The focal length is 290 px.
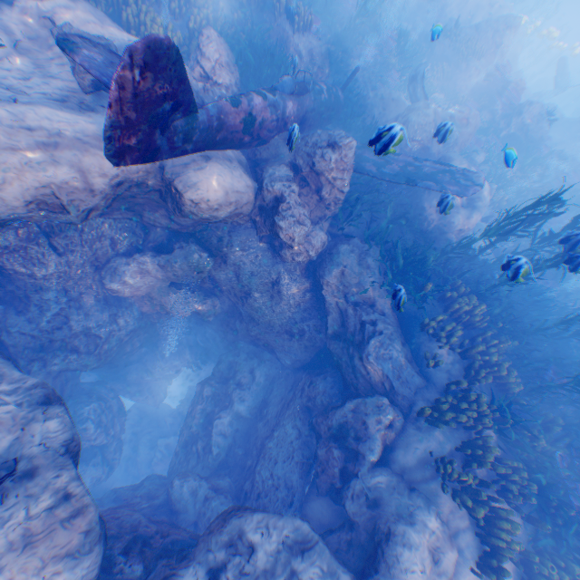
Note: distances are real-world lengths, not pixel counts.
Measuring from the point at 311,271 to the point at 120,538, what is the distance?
7.85 meters

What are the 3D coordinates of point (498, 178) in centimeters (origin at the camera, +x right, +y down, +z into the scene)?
(1202, -639, 1669)

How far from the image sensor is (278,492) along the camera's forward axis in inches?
315

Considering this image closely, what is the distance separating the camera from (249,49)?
34.2 ft

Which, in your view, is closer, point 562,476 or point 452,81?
point 562,476

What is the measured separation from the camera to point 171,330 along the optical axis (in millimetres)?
13742

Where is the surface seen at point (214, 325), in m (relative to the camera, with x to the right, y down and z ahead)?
(-3.34, 1.58, 12.78)

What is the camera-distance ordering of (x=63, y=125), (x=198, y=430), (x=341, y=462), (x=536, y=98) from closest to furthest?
(x=63, y=125), (x=341, y=462), (x=198, y=430), (x=536, y=98)

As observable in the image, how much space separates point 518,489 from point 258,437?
7384mm

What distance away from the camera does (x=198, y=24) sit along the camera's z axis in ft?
32.3

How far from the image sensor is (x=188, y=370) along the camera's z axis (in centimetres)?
2261

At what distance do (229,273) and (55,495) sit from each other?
21.2 ft

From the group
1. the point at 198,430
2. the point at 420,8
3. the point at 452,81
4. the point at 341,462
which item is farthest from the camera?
the point at 420,8

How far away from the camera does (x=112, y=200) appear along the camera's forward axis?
257 inches

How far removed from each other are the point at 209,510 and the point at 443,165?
1311 centimetres

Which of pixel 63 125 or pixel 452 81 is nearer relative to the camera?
pixel 63 125

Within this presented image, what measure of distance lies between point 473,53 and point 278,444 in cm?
2365

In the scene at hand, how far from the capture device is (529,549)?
718 cm

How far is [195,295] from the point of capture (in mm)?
9961

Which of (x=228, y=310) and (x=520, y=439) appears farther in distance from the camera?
(x=228, y=310)

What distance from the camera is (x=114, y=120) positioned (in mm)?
3980

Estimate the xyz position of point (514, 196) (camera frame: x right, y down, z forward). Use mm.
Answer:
(12508, -5231, 16172)

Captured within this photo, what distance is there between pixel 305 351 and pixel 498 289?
7.76 meters
